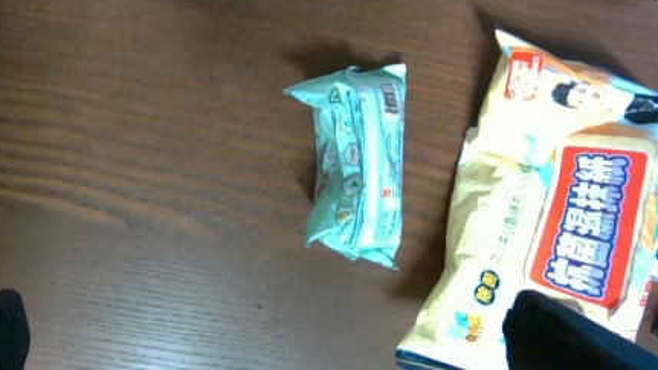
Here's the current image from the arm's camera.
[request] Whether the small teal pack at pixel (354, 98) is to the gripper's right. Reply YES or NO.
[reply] YES
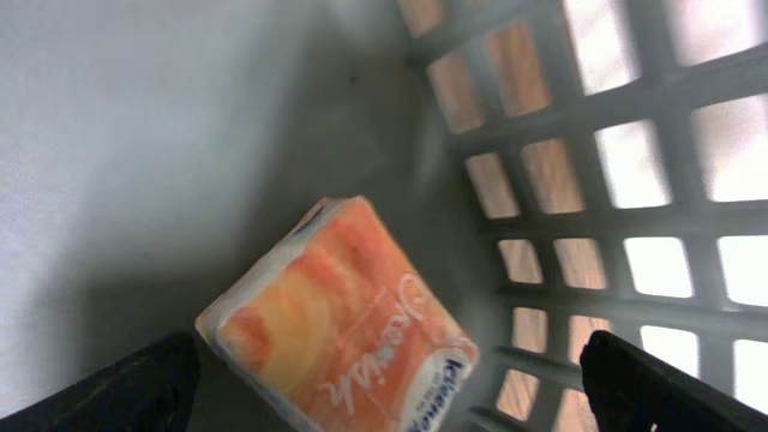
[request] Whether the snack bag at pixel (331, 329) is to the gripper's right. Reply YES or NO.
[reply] NO
